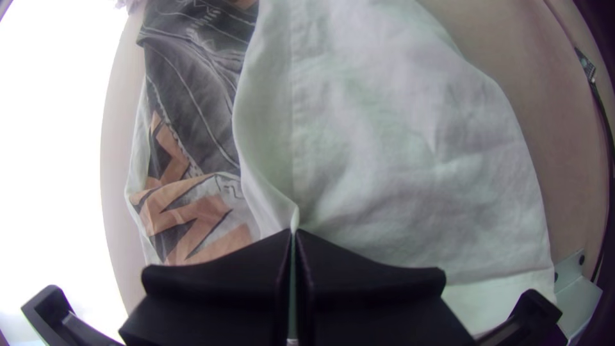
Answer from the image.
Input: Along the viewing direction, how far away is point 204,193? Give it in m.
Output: approximately 0.151 m
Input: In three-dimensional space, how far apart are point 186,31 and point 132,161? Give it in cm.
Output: approximately 14.6 cm
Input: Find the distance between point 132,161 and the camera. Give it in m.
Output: approximately 0.196 m
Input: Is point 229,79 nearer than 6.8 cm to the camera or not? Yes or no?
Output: no
